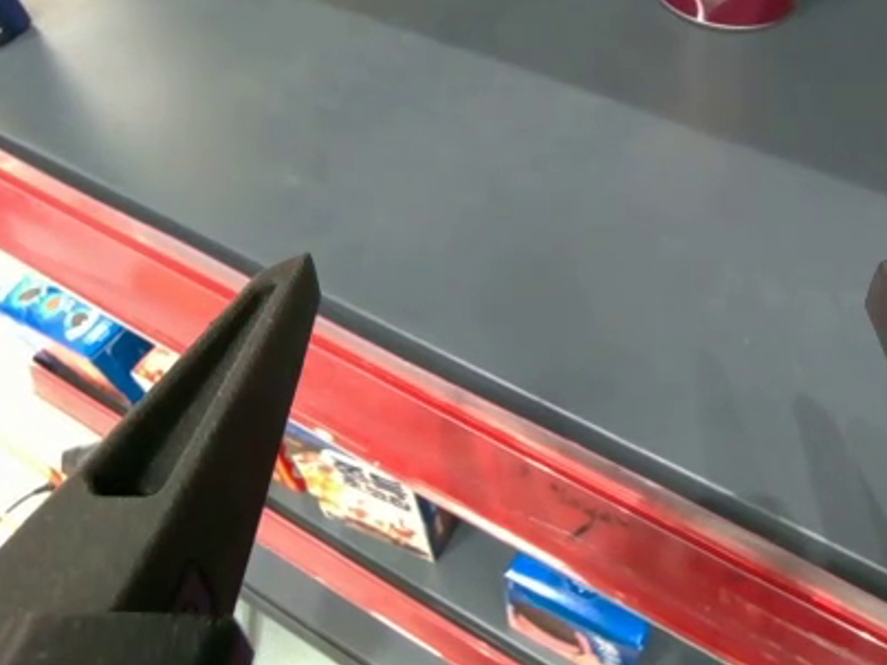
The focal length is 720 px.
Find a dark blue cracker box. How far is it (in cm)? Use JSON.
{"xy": [562, 613], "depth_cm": 48.1}
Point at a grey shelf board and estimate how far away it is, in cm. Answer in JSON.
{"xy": [601, 192], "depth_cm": 29.8}
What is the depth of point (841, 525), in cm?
21.5
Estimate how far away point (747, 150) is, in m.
0.317
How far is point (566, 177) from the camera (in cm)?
30.2
